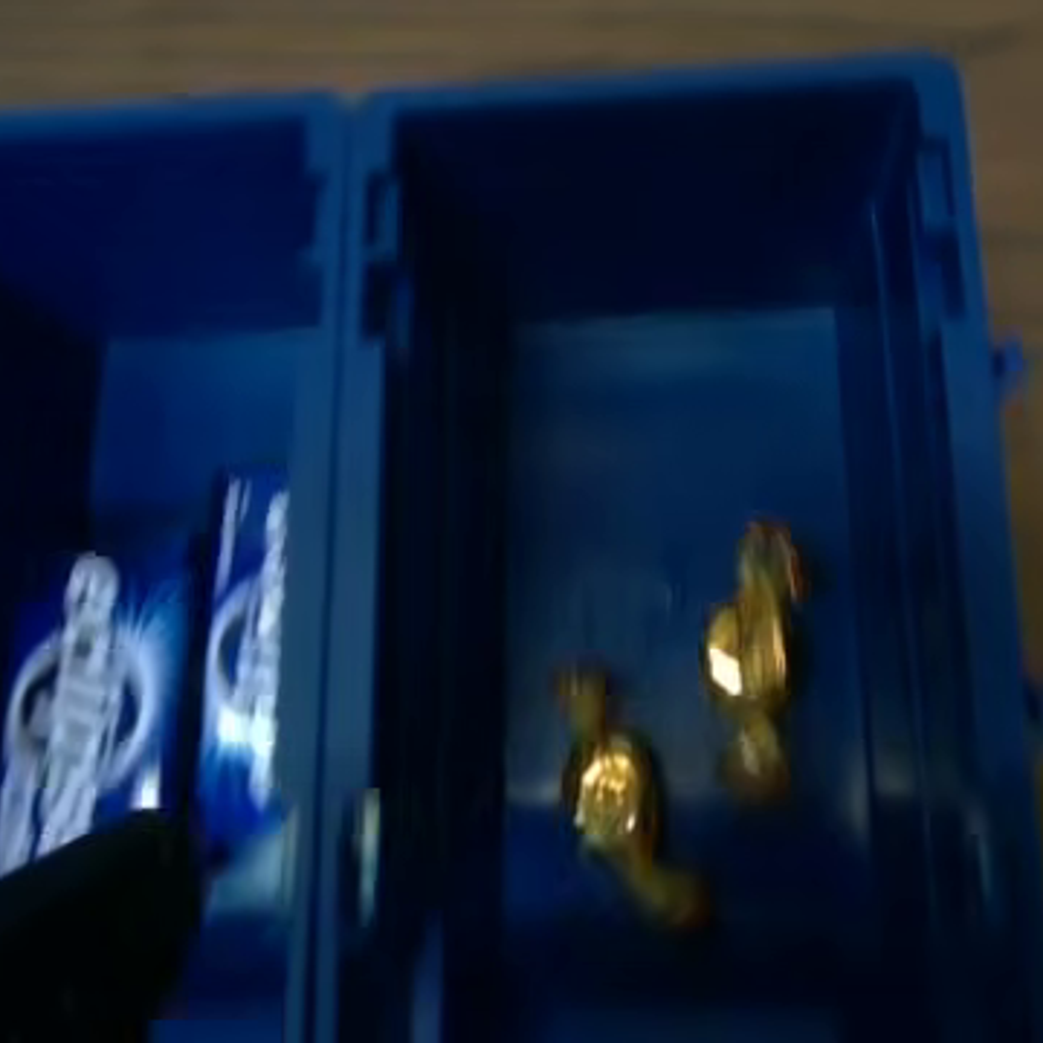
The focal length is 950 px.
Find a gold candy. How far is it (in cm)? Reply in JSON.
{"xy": [609, 780], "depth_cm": 20.1}
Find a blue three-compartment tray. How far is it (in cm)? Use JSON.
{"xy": [572, 308], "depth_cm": 22.2}
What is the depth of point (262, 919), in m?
0.18
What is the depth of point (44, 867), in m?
0.08
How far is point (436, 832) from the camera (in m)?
0.16
